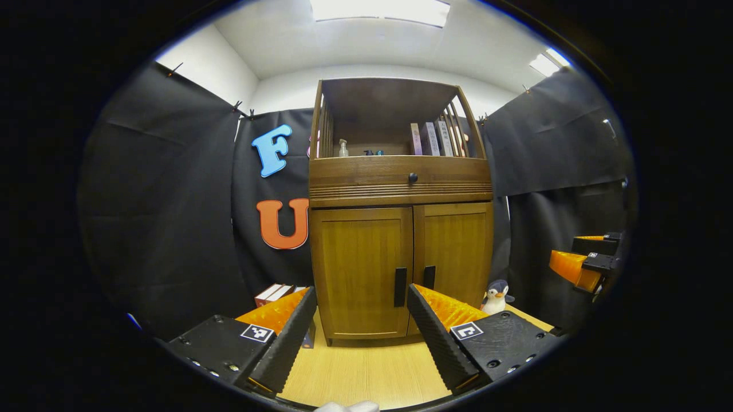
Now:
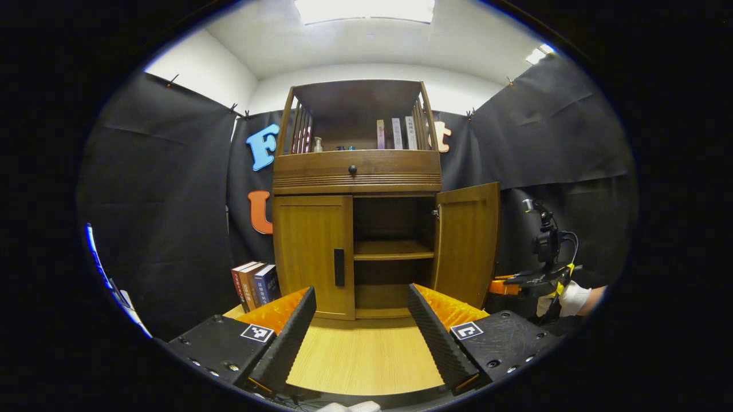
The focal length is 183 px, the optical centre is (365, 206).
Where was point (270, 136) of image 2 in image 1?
[281, 138]
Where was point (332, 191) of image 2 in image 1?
[389, 203]
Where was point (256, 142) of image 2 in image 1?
[264, 145]
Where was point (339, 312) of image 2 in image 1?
[388, 331]
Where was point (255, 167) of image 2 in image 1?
[264, 173]
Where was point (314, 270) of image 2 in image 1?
[365, 294]
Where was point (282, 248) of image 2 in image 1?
[324, 269]
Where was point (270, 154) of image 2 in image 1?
[282, 159]
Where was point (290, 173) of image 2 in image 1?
[334, 180]
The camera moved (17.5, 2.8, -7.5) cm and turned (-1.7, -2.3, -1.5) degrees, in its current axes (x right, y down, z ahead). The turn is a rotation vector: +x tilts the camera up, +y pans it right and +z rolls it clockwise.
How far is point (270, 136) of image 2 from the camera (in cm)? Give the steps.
Match in image 1: (281, 138)
Lens distortion: too large to triangulate
Estimated depth ≈ 98.8 cm
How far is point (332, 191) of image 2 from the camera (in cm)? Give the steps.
Match in image 1: (389, 203)
Lens distortion: small
Without the rotation = (389, 203) rotated by (1.7, 2.3, 1.5) degrees = (397, 198)
Parallax in x = 397 − 332 = 65 px
Pixels from centre = 397 − 365 = 32 px
Depth = (focal length × move right − pixels from centre × move ahead) / parallax = (183 × 17.5 − 32 × (-7.5)) / 65 = (3202.5 − (-240)) / 65 = 3442.5 / 65 = 53.0 cm
